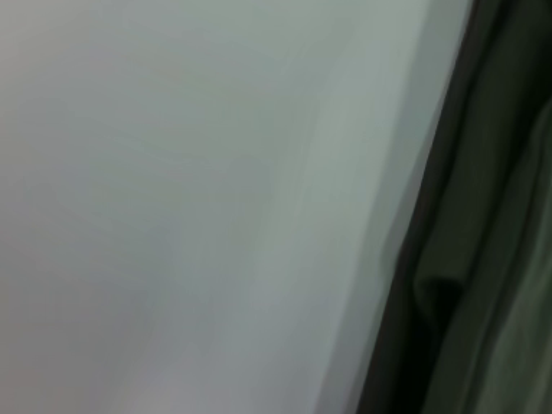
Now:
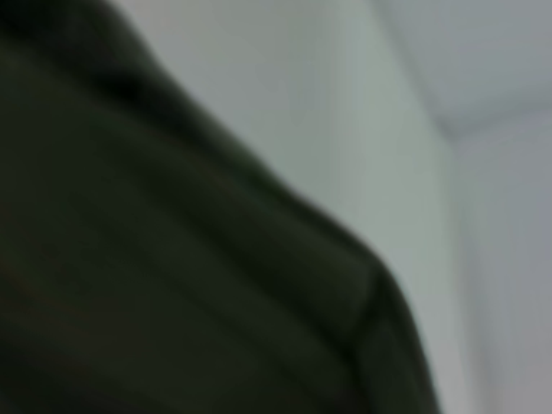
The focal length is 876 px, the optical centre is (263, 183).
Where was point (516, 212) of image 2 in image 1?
out of view
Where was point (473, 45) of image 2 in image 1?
out of view
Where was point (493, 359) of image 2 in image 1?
out of view
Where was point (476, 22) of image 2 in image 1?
out of view
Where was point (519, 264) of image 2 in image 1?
out of view
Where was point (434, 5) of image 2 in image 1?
out of view
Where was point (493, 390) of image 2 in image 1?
out of view
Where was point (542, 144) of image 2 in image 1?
out of view
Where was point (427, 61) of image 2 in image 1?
out of view
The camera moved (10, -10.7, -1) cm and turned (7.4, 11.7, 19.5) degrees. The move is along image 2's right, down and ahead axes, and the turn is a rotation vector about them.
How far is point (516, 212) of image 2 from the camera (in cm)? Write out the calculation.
Match in image 1: out of view, so can't triangulate
Depth by eye ≈ 110.0 cm
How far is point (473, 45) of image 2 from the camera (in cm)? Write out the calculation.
Match in image 1: out of view, so can't triangulate
Depth by eye ≈ 109.1 cm
